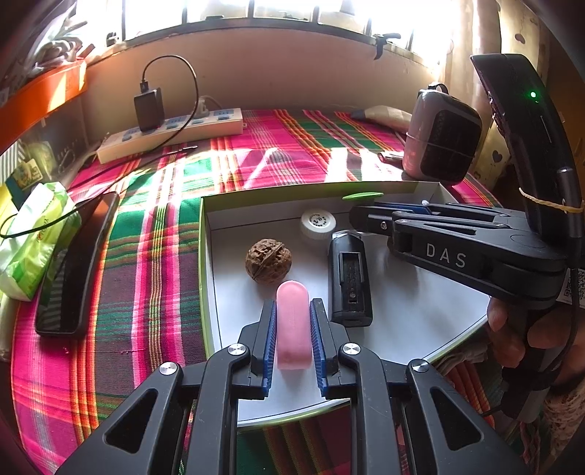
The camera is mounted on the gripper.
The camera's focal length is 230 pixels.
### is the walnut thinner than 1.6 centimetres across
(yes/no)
no

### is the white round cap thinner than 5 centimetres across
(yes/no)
yes

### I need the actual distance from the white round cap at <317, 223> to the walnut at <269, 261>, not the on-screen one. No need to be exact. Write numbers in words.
five centimetres

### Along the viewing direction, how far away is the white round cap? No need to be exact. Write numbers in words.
sixteen centimetres

